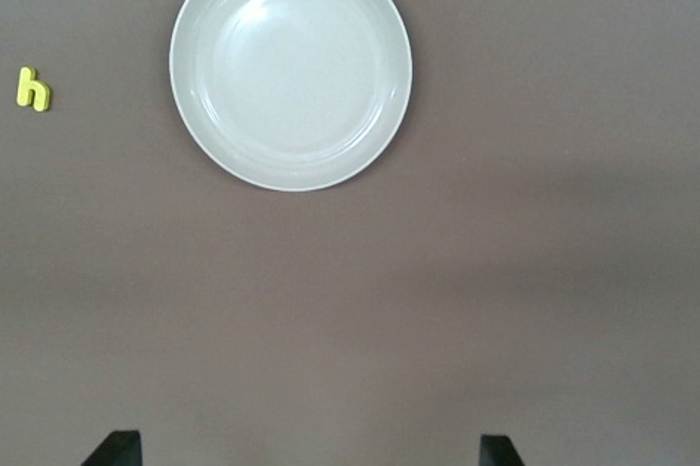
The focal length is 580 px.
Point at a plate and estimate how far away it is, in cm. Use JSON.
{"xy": [292, 58], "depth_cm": 48.5}
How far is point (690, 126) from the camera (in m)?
0.514
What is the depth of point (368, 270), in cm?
55.8
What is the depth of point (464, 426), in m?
0.621
